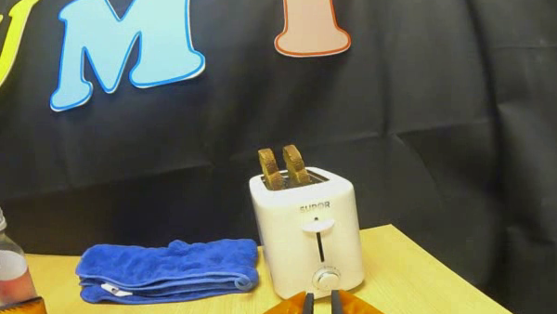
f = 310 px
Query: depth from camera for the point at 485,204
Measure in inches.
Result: It's roughly 17.7 in from the lens.
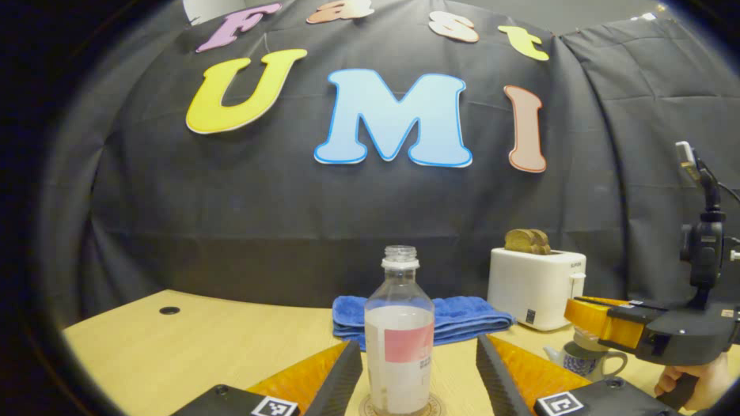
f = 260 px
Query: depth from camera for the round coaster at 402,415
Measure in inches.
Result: It's roughly 5.9 in from the lens.
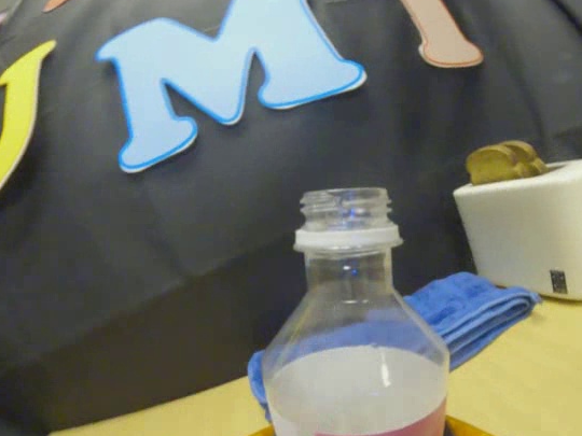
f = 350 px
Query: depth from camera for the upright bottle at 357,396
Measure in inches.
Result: It's roughly 3.1 in from the lens.
